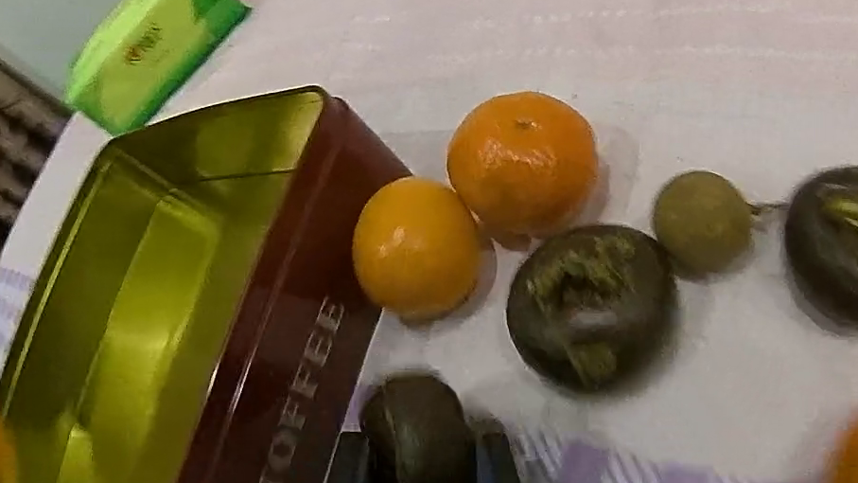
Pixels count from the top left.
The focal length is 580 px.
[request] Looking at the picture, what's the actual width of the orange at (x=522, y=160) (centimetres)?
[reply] 3.8
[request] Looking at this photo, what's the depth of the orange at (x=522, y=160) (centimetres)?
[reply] 13.5
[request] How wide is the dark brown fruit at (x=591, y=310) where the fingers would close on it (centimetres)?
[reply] 3.8
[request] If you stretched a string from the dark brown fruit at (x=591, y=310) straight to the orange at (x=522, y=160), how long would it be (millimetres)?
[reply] 42
